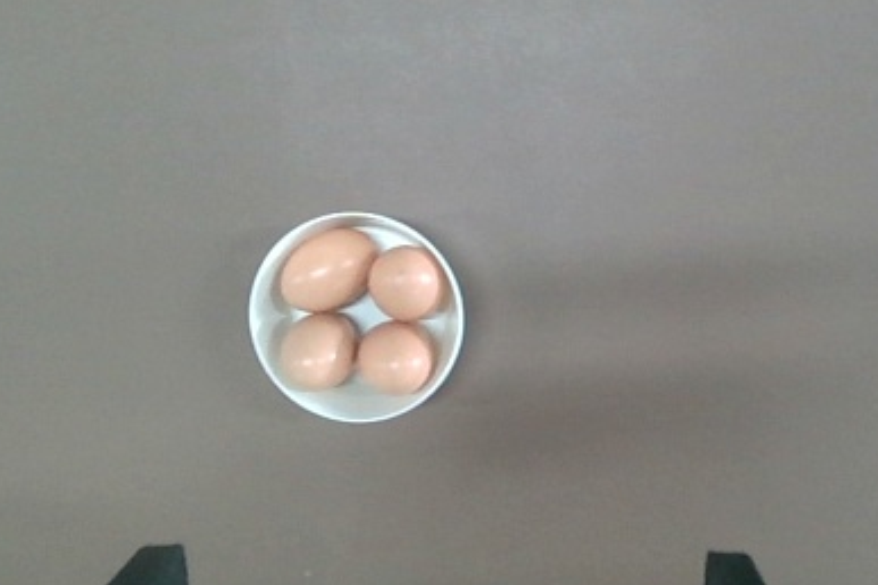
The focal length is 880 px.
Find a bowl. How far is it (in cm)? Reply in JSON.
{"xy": [355, 402], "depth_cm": 50.0}
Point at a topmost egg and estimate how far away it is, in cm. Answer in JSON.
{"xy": [323, 273], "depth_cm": 49.1}
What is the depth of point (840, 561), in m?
0.55
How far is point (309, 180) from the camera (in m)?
0.52
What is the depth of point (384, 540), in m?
0.55
